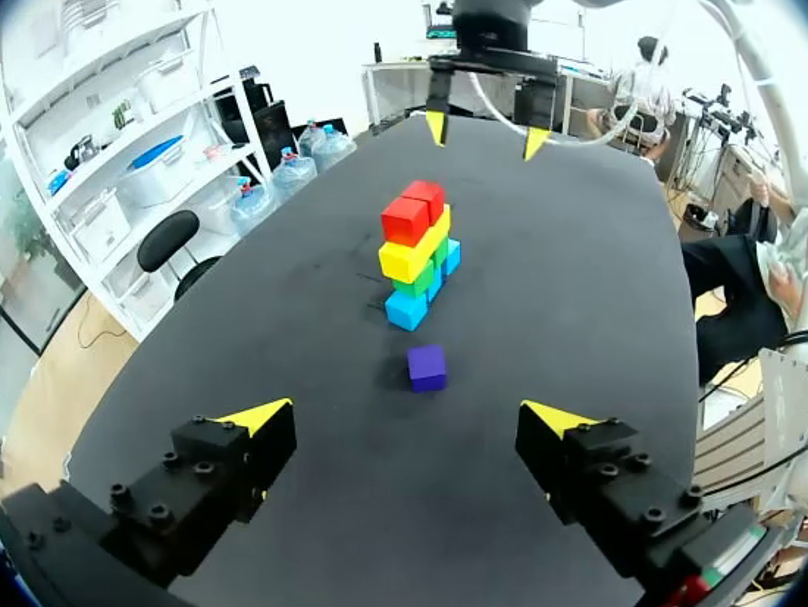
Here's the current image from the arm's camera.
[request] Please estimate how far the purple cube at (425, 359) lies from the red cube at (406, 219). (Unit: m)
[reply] 0.118
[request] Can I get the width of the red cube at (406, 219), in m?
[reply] 0.042
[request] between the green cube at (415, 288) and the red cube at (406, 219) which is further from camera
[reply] green cube
